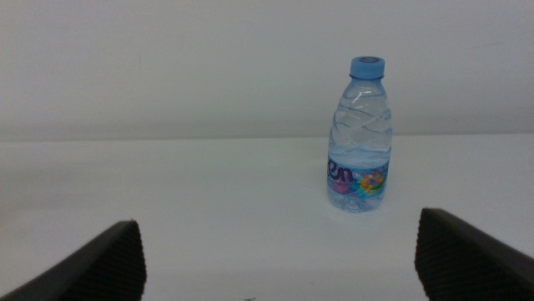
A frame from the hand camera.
The camera sees the bottle near (360,130) at a depth of 37 cm.
In the photo, the blue cap near (368,65) is found to the right of the gripper.
To face the blue cap near (368,65) head-on, the arm should shift in its camera frame up.
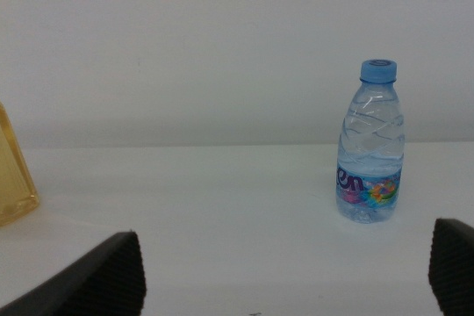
The camera sees the yellow bottle near (14,192) at a depth of 45 cm.
In the photo, the yellow bottle near (14,192) is found to the left of the gripper.
To face the blue cap near (377,68) head-on, the arm should shift in its camera frame up.
